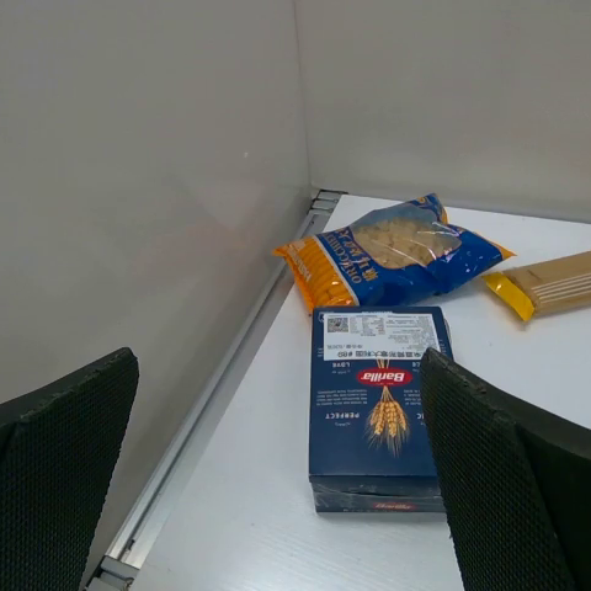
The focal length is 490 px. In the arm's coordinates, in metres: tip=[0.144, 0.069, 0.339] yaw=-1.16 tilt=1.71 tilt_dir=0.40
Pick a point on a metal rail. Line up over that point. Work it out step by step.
Metal rail: at (208, 419)
Going straight down, the gripper lands: below the picture
Offset right in the picture ≈ -0.122 m
Offset up in the picture ≈ 0.211 m
Picture right, in the arm's axes = (cos(yaw), sin(yaw)) = (cos(-1.16), sin(-1.16)) = (0.399, -0.917)
Picture up, in the arm's axes = (-sin(yaw), cos(yaw)) = (0.917, 0.399)
Move = offset right * picture right + offset up * picture up = -0.122 * (0.399, -0.917) + 0.211 * (0.917, 0.399) = (0.145, 0.196) m
Goal = tip + move = (0.144, 0.069) + (0.145, 0.196) = (0.289, 0.265) m
Length of the move = sqrt(0.145^2 + 0.196^2) = 0.244 m
Lined up before the move (within 0.02 m)? 0.244 >= 0.02, so no
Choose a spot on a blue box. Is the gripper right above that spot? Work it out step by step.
Blue box: at (378, 400)
Going straight down, the gripper lands: below the picture
Offset right in the picture ≈ 0.059 m
Offset up in the picture ≈ 0.161 m
Picture right, in the arm's axes = (cos(yaw), sin(yaw)) = (cos(-1.16), sin(-1.16)) = (0.399, -0.917)
Picture up, in the arm's axes = (-sin(yaw), cos(yaw)) = (0.917, 0.399)
Move = offset right * picture right + offset up * picture up = 0.059 * (0.399, -0.917) + 0.161 * (0.917, 0.399) = (0.171, 0.010) m
Goal = tip + move = (0.144, 0.069) + (0.171, 0.010) = (0.315, 0.079) m
Length of the move = sqrt(0.171^2 + 0.010^2) = 0.171 m
Lined up (within 0.02 m)? 0.171 >= 0.02, so no
